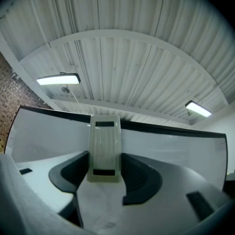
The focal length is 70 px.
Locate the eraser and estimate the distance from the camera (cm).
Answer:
(104, 147), 9.6 cm

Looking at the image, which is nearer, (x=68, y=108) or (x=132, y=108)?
(x=132, y=108)

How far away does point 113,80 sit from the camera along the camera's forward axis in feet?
4.660

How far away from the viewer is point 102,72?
1237mm

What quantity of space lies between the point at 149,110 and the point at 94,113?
229.0cm

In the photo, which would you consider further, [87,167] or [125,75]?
[125,75]

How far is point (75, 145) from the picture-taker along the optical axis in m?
0.138

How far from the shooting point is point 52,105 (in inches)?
81.91

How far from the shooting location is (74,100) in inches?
79.92

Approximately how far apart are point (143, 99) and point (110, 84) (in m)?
0.984

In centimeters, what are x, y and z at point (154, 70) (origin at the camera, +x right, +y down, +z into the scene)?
(71.4, -84.0, 107.9)

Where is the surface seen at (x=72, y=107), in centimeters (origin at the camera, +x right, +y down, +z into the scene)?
(-214.6, -47.4, 284.7)

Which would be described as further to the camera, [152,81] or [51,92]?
[51,92]

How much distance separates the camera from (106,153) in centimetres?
9.6

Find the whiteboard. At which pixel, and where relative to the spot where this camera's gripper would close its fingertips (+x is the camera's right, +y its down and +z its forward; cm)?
(46, 133), offset (-19.2, 0.4, 3.9)

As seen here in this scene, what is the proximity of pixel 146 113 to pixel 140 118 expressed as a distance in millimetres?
676

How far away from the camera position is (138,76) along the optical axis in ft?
4.148

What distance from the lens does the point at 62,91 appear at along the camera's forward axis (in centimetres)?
183.0

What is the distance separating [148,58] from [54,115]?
1.406 metres
